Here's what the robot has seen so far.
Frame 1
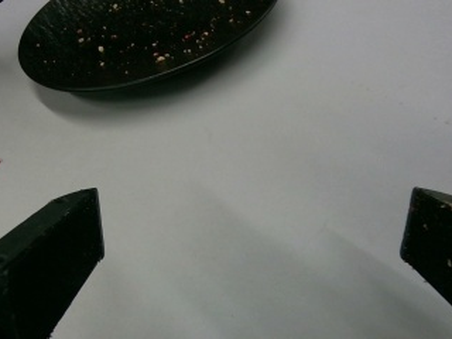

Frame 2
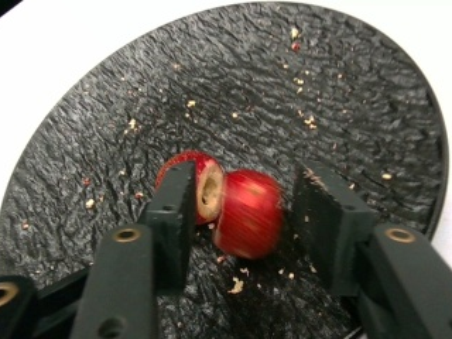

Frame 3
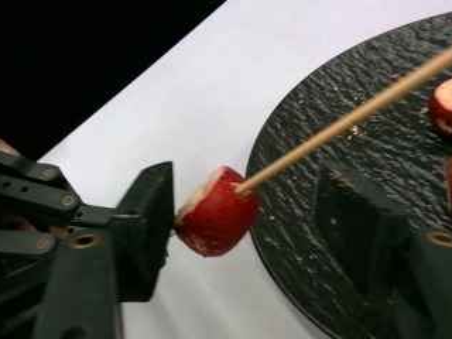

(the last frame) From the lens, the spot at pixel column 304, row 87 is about 21.9 centimeters away.
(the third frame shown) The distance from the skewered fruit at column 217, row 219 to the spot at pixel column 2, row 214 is 12.7 centimeters.
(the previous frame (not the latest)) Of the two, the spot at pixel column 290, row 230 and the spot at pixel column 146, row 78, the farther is the spot at pixel column 146, row 78.
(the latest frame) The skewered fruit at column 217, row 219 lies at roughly 9.3 centimeters from the camera.
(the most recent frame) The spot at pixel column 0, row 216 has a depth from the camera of 15.4 centimeters.
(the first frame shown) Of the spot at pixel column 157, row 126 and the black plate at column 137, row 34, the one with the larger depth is the black plate at column 137, row 34.
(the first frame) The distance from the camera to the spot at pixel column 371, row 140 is 14.9 centimeters.
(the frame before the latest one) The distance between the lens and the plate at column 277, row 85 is 15.9 centimeters.
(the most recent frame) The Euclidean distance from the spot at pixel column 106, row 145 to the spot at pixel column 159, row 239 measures 32.8 centimeters.
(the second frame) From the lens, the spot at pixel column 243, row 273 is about 11.1 centimeters away.
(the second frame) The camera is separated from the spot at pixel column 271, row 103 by 15.5 centimeters.
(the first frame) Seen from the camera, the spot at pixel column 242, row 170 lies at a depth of 15.4 centimeters.
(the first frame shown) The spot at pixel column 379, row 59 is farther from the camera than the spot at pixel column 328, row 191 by 4.3 centimeters.
